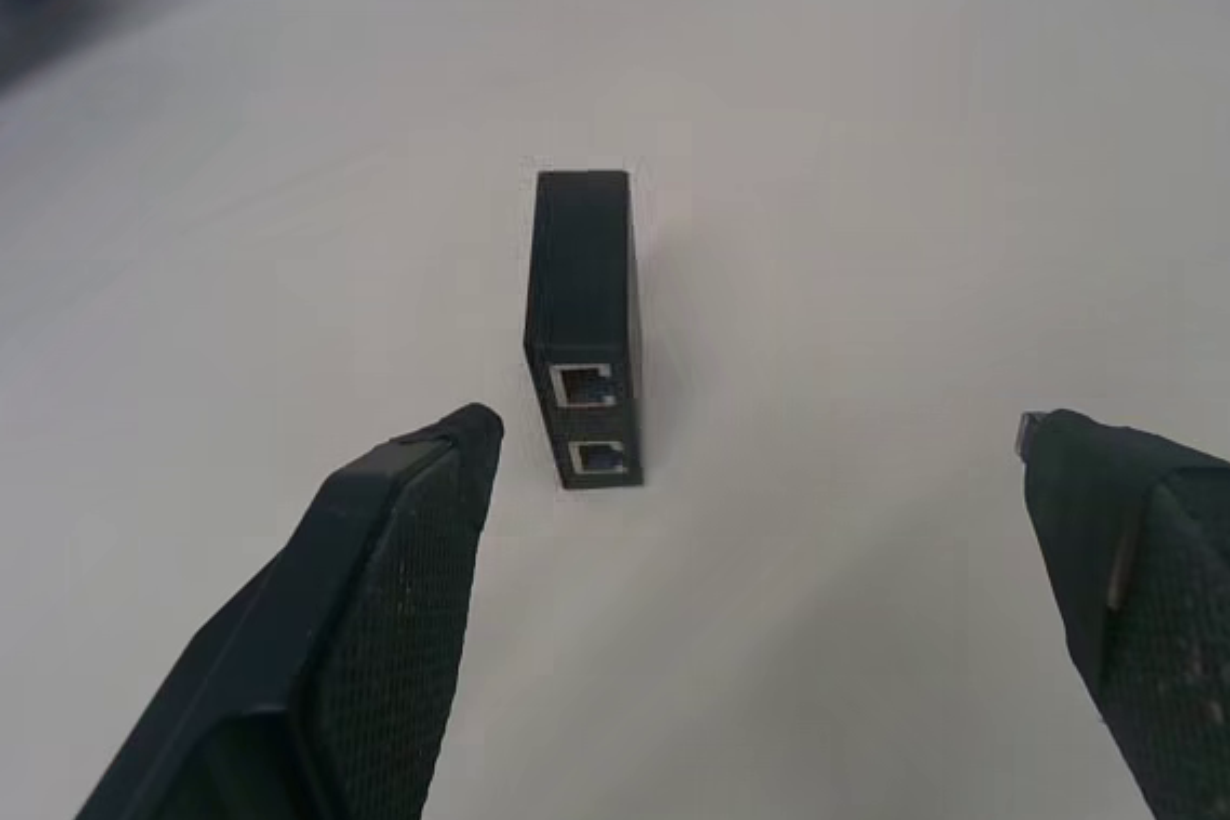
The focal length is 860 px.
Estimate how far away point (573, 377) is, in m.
0.161
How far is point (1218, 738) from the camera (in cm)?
6.5
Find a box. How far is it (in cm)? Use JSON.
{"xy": [582, 323], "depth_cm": 15.9}
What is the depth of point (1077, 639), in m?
0.087
